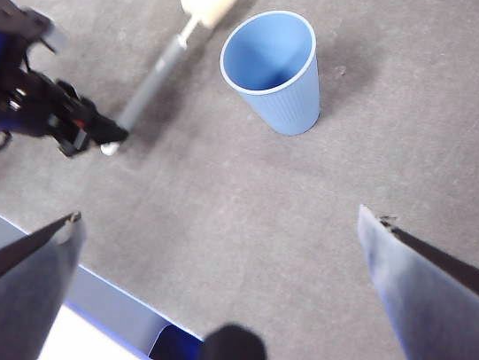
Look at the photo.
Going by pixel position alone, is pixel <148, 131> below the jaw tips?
no
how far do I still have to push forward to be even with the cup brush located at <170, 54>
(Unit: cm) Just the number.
38.7
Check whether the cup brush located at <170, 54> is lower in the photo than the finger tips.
no
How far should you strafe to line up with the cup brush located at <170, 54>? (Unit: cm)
left: 6.8
